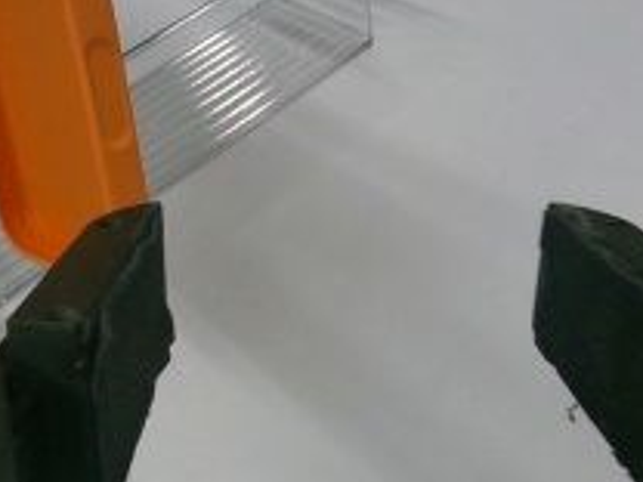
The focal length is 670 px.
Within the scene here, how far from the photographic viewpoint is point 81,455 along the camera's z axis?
0.073 m

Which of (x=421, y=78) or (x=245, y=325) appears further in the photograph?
(x=421, y=78)

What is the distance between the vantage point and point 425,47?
35.9 cm

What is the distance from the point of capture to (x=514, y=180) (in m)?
0.287

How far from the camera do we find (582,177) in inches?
11.08

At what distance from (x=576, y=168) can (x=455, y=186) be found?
1.98 inches

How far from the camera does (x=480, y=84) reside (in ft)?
1.086

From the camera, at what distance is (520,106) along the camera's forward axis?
1.036 ft

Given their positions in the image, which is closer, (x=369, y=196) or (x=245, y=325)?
(x=245, y=325)

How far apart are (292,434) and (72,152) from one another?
0.403ft

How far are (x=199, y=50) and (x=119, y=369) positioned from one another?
1.136ft

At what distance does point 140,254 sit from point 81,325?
0.019 m

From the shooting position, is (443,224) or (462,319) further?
(443,224)

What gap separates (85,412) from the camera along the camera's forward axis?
2.83 inches

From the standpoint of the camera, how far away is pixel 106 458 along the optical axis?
75 millimetres

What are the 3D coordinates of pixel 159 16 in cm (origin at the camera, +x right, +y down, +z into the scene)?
(-10.7, -14.8, 43.2)

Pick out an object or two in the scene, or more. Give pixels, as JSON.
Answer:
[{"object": "clear ribbed plastic bin", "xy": [153, 72]}]

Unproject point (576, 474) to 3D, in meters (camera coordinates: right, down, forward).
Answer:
(0.076, 0.070, 0.207)
